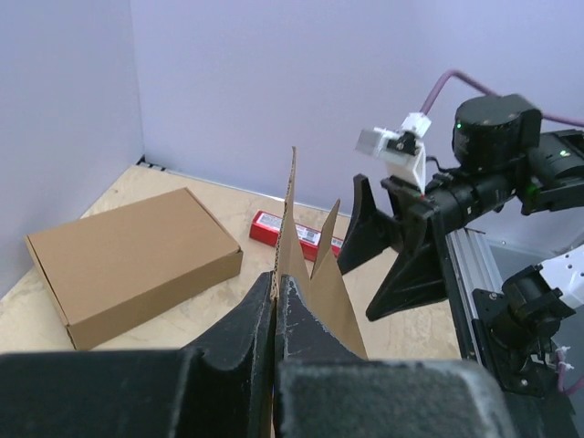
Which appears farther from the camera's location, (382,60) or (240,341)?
(382,60)

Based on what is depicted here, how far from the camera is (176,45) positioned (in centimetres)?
67.8

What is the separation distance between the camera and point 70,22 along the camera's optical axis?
514mm

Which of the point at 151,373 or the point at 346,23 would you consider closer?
the point at 151,373

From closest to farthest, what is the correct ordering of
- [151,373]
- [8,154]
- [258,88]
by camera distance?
[151,373] < [8,154] < [258,88]

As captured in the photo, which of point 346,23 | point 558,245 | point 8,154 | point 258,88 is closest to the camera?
point 8,154

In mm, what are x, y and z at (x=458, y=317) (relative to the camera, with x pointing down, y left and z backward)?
(175, -295, -649)

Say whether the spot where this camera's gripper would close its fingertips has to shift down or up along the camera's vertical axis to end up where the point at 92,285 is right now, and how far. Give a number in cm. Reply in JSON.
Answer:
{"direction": "down", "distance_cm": 6.1}

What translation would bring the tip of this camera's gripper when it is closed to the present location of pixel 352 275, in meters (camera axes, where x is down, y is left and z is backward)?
(0.076, -0.111, -0.523)

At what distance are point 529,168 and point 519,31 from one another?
36.7 cm

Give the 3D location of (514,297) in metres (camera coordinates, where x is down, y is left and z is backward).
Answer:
(0.117, -0.337, -0.548)

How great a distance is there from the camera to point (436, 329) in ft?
2.024

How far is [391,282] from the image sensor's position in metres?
0.334

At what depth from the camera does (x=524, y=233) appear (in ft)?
2.709

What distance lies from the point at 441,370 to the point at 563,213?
0.942 metres

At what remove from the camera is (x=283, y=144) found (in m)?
0.773

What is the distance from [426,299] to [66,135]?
581mm

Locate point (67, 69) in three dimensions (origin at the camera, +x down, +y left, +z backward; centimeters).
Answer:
(-22.9, 34.7, -52.8)

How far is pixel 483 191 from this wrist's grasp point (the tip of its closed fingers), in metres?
0.286

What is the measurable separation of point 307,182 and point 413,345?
415mm

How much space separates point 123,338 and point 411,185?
43.4cm

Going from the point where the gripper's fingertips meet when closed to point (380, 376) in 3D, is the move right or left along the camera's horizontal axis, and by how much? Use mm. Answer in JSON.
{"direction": "right", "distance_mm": 16}

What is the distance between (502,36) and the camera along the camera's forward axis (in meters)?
0.586

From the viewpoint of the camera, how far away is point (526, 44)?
0.587 metres

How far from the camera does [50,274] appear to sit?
1.558 ft

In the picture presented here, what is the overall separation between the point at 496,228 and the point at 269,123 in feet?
1.900

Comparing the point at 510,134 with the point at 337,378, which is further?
the point at 510,134
